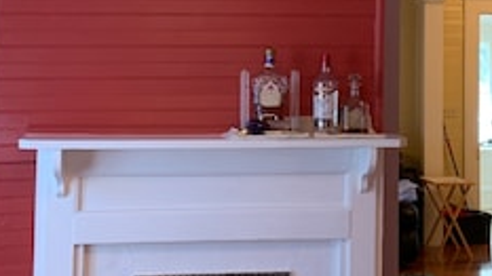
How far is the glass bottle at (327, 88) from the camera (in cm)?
340.4
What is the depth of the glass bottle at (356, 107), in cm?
344.7
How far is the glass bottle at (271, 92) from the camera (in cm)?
342.8
